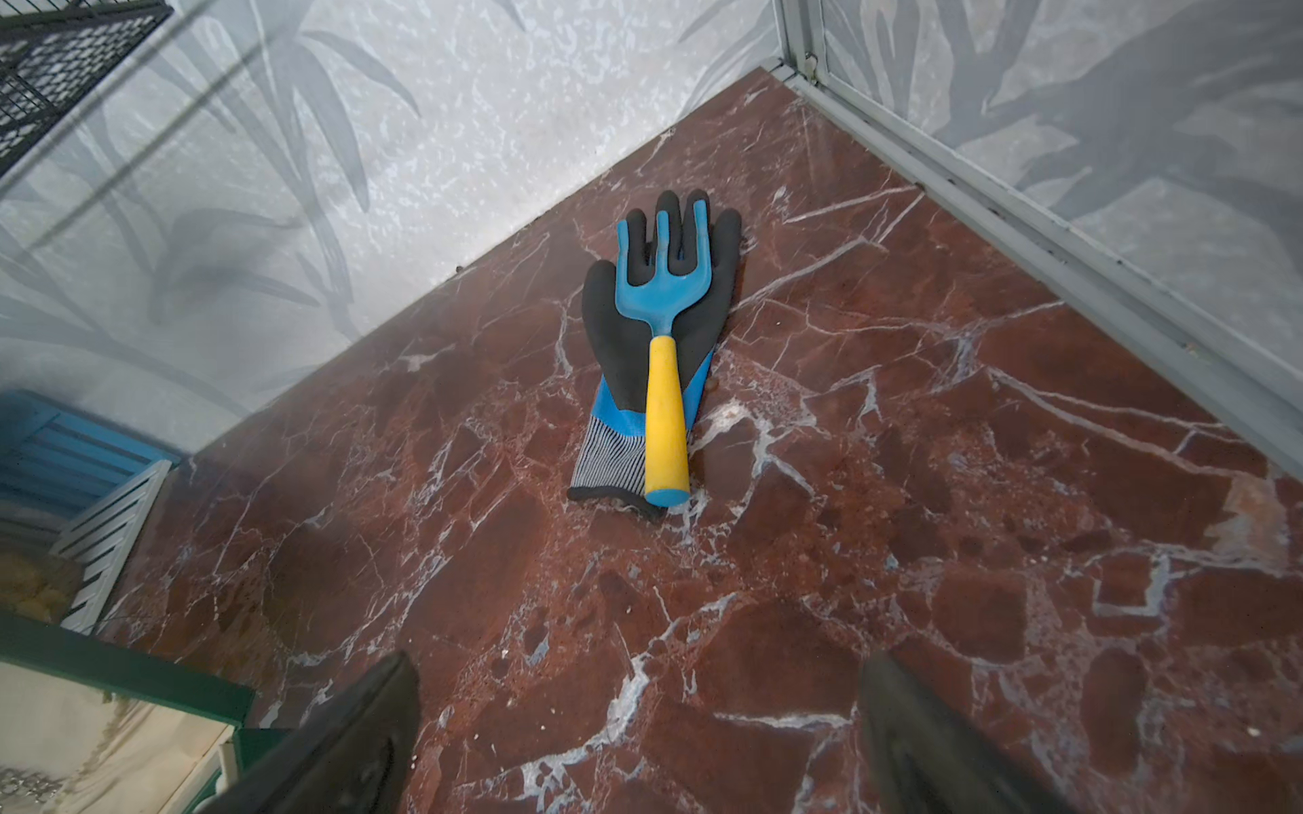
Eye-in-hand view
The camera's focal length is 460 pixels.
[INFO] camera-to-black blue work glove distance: 292 mm.
